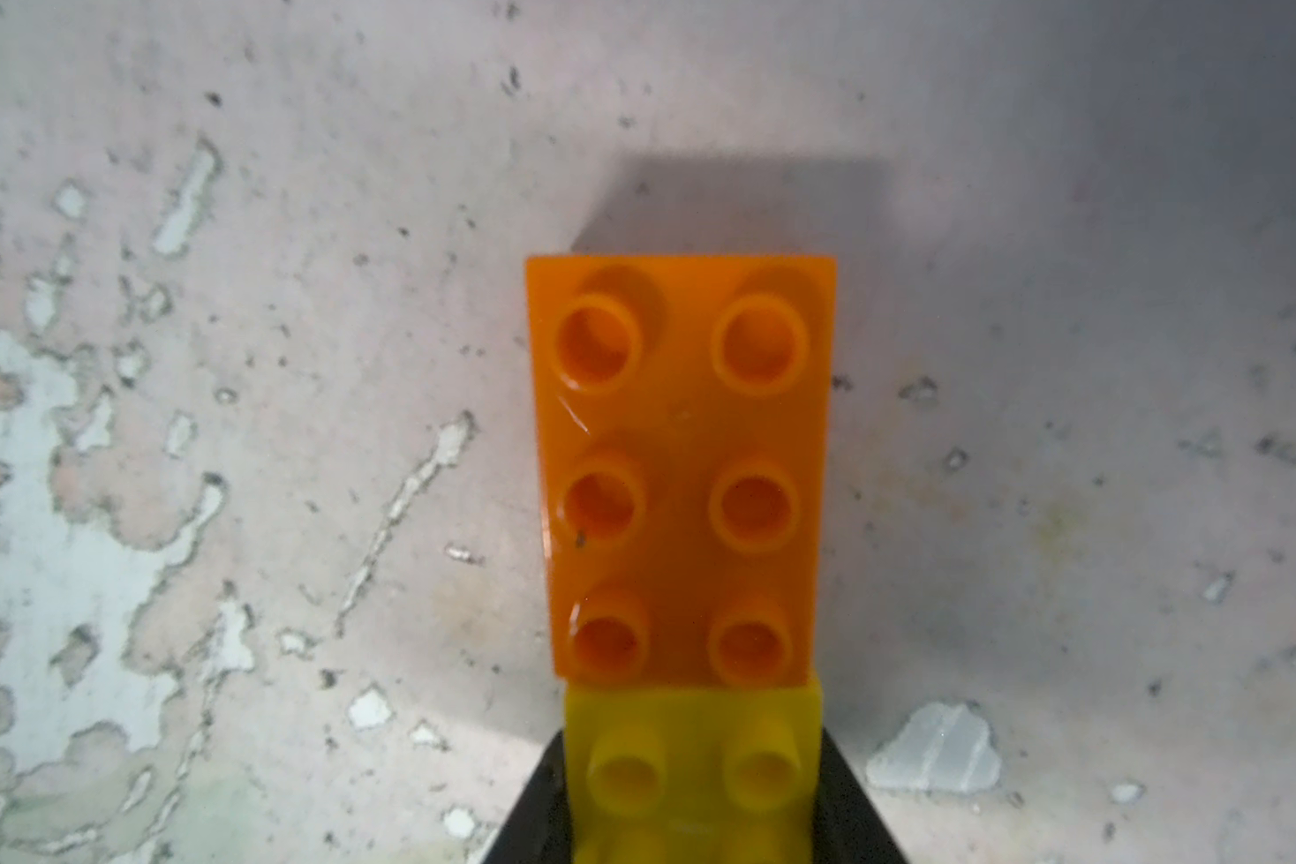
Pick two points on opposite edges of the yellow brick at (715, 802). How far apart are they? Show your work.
True size ~ 3.1 cm
Edge pixels: (569, 802), (815, 802)
Size in pixels = 815 - 569 = 246 px
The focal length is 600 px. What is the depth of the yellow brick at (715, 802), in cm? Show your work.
Depth = focal length * true size / size in pixels = 600 * 3.1 / 246 = 7.6 cm
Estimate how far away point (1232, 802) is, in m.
0.098
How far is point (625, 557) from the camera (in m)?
0.070
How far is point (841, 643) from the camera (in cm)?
9.5
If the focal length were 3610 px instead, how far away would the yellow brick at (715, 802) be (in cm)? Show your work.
Depth = focal length * true size / size in pixels = 3610 * 3.1 / 246 = 45.5 cm
